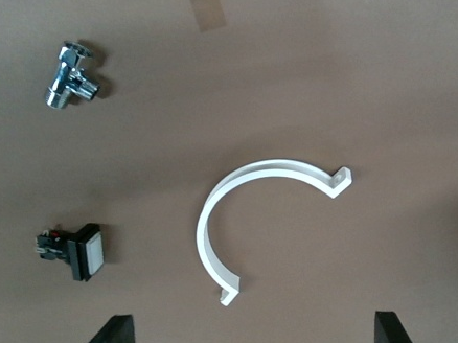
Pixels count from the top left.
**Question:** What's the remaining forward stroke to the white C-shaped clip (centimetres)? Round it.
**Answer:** 23

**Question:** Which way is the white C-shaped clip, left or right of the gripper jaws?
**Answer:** right

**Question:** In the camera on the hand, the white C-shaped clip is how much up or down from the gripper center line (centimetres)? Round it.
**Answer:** 4 up

